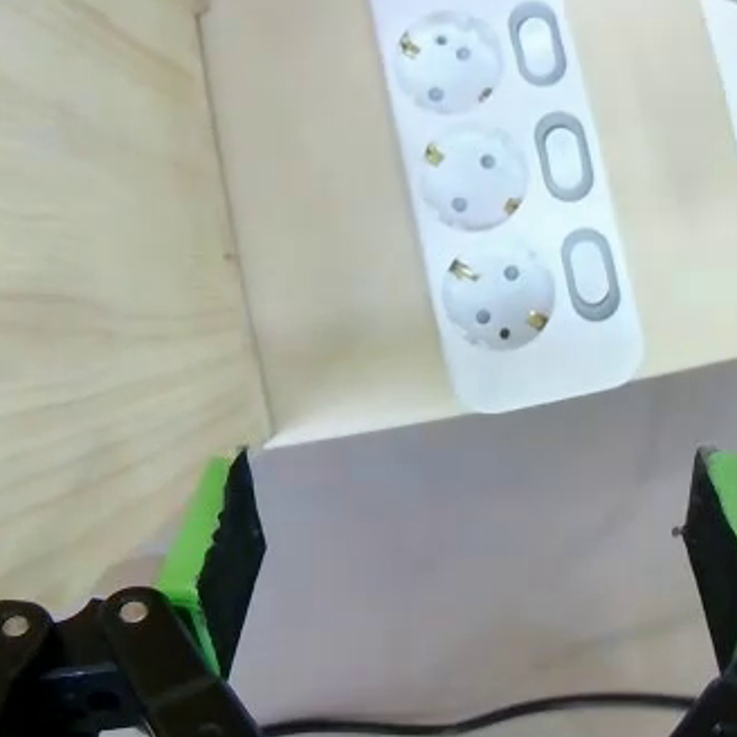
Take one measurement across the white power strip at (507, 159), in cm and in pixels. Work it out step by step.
Actual size ≈ 7.0 cm
Opposite edges: (406, 183), (599, 139)
Size in the image = sqrt((599 - 406)^2 + (183 - 139)^2) = 198 px
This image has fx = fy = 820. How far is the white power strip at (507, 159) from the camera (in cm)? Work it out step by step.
Distance = focal length * actual size / size in the image = 820 * 7.0 / 198 = 29.0 cm
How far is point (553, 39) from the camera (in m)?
0.285
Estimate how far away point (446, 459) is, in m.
0.368
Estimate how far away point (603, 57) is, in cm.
32.6
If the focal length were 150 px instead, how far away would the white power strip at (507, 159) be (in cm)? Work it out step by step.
Distance = focal length * actual size / size in the image = 150 * 7.0 / 198 = 5.3 cm
